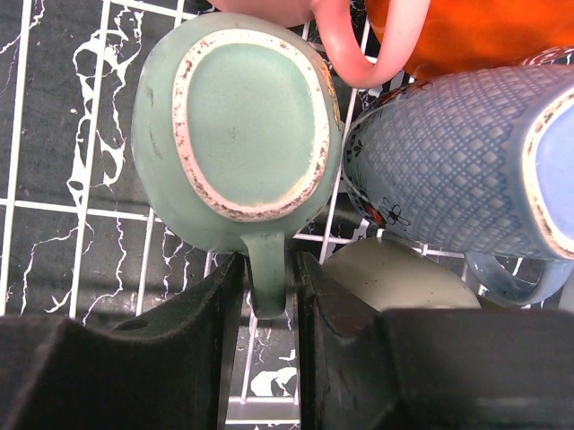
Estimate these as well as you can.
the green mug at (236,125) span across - 2.7 inches
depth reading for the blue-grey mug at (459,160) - 3.7 inches
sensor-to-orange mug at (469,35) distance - 4.6 inches
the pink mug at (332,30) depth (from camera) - 5.2 inches
